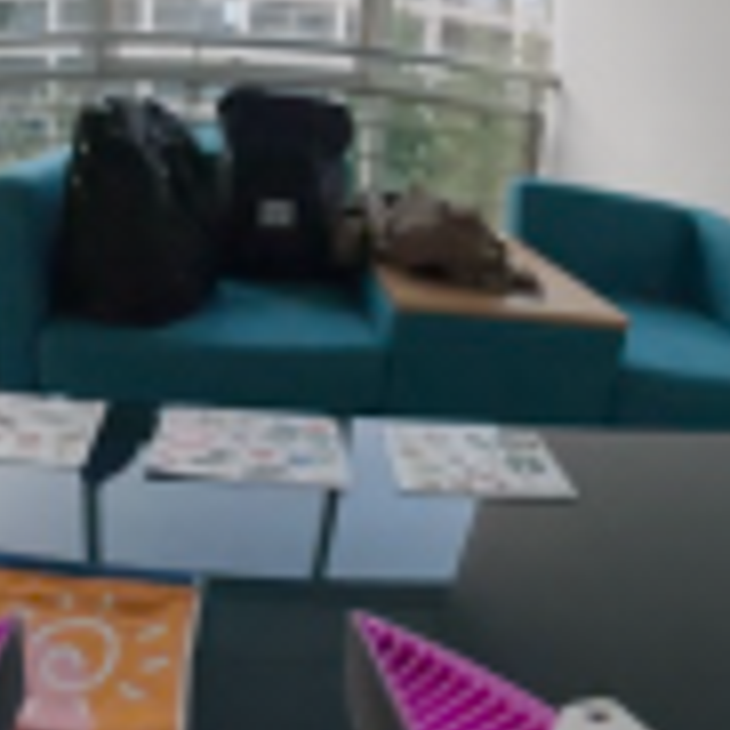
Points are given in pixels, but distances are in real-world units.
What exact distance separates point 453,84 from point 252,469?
267.3 centimetres

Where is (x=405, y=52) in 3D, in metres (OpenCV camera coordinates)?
(0.237, -1.336, 2.846)

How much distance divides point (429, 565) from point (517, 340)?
0.666m

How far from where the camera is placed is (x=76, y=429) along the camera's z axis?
731 millimetres

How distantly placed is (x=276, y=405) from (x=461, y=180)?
7.305 feet

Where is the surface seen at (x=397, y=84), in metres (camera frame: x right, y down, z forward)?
(0.193, -1.216, 2.929)

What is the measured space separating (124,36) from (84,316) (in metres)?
2.127

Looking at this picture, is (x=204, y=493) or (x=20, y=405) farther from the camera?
(x=20, y=405)

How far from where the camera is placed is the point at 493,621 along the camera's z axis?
55.0 centimetres

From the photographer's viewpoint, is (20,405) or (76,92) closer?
(20,405)

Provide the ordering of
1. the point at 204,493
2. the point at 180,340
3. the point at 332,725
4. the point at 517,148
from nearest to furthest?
the point at 332,725, the point at 204,493, the point at 180,340, the point at 517,148

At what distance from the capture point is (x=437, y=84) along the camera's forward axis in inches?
116.16

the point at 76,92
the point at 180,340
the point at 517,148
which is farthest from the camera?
the point at 517,148

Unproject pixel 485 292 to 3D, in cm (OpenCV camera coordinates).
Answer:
(22.3, -12.7, 125.9)

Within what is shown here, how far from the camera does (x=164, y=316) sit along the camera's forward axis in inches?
45.93

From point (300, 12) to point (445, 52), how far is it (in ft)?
2.204

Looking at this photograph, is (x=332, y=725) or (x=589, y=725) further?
(x=332, y=725)

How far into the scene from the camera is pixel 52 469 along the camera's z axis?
65.0cm

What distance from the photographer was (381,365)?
3.949 feet

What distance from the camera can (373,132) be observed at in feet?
9.810

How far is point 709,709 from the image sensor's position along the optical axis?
1.525 feet

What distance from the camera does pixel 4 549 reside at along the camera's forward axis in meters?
0.523

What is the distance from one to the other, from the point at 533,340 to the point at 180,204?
0.664 meters
